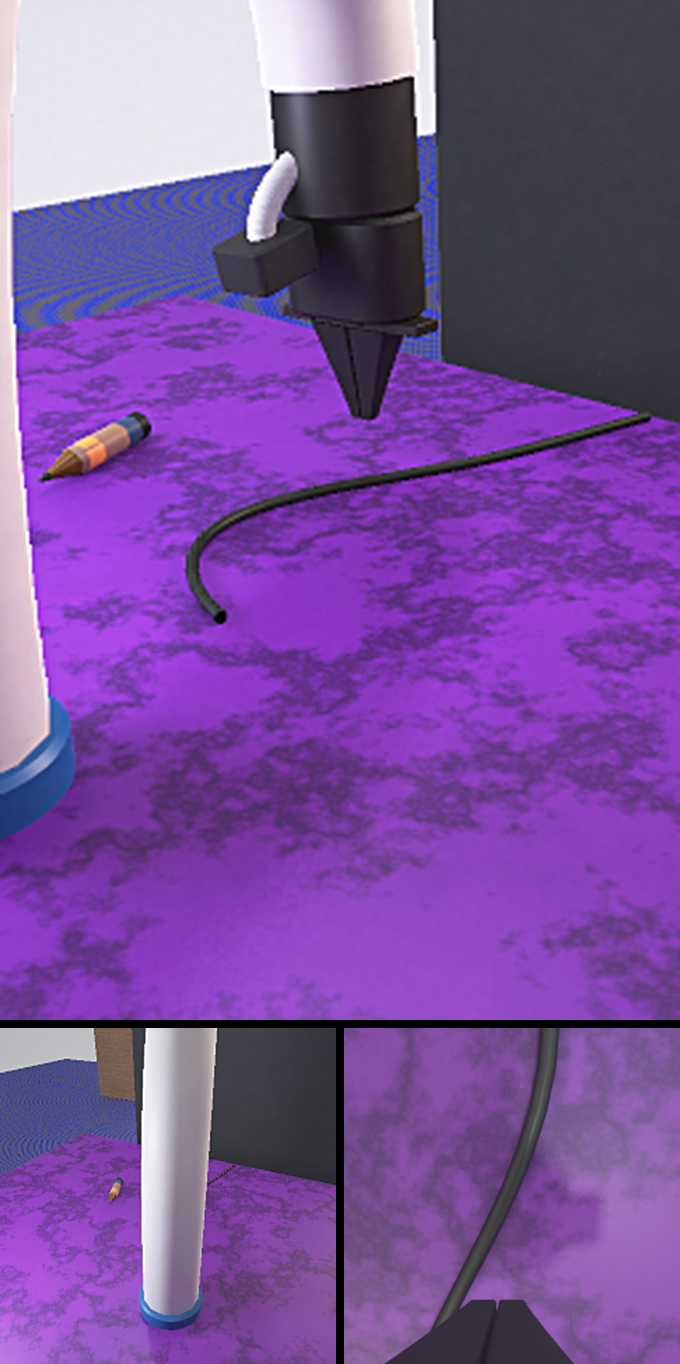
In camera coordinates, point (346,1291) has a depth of 13.5 cm.
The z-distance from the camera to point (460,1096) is 11.5 cm.
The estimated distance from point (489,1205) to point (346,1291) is 6.7 cm.
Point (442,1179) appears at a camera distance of 12.2 cm.
